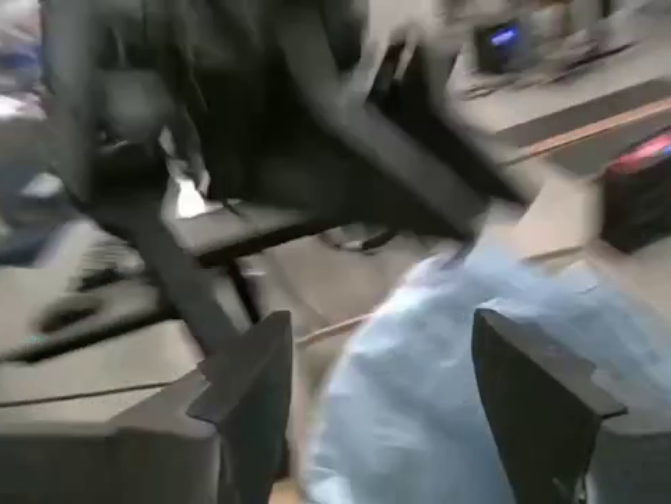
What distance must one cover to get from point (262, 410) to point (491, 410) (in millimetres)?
47

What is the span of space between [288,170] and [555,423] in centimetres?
9.8

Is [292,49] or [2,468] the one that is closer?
[2,468]

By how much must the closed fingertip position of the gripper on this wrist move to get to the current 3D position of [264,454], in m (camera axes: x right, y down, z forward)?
(-0.023, 0.020, -0.024)

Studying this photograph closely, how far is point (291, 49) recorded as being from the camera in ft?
0.397

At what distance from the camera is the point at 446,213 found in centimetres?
11.8

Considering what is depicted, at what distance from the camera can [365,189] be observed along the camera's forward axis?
128mm

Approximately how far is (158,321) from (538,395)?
0.796m

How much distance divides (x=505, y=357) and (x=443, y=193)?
49 mm

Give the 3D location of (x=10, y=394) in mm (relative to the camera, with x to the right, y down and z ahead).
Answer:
(-1338, 583, 1826)

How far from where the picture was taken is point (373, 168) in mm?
123

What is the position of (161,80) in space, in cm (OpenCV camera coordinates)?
(-4.9, -4.8, 12.5)

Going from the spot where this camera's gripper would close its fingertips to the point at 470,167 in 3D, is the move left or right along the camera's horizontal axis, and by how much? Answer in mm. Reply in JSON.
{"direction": "right", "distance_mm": 27}

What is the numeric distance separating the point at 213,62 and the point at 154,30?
17 mm

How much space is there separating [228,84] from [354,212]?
0.163 ft

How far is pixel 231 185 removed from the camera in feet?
0.474

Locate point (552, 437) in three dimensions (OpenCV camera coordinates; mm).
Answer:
(35, 30, 72)

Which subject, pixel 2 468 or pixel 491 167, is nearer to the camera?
pixel 2 468

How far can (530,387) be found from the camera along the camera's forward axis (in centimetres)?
7.8

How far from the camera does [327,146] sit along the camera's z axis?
12.8cm

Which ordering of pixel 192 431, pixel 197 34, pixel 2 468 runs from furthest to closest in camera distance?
1. pixel 197 34
2. pixel 192 431
3. pixel 2 468

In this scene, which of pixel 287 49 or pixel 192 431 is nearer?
pixel 192 431

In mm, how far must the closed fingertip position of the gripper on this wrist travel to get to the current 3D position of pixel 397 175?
41

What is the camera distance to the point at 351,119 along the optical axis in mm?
123

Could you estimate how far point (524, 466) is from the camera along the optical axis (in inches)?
3.16

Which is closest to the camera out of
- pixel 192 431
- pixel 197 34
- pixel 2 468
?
pixel 2 468

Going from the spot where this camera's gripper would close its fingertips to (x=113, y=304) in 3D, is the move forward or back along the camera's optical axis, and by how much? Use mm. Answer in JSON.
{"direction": "forward", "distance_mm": 699}
